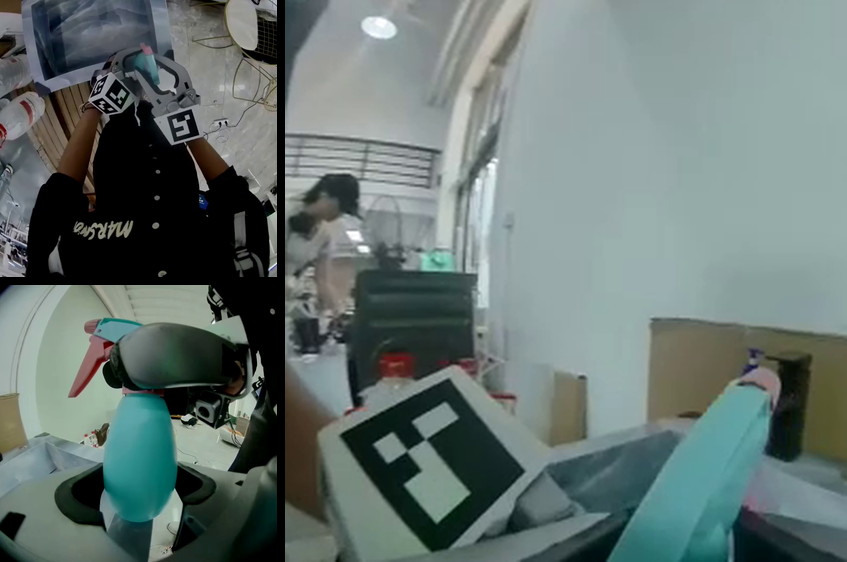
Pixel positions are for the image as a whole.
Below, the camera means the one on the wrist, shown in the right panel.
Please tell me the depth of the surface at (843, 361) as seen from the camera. About 358 mm
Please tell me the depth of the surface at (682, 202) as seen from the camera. About 788 mm
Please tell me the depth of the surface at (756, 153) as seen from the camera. About 604 mm
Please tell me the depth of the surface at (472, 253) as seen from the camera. About 4220 mm
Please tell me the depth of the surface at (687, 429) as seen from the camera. About 517 mm
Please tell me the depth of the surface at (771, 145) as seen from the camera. About 572 mm
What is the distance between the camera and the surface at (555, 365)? About 1380 mm
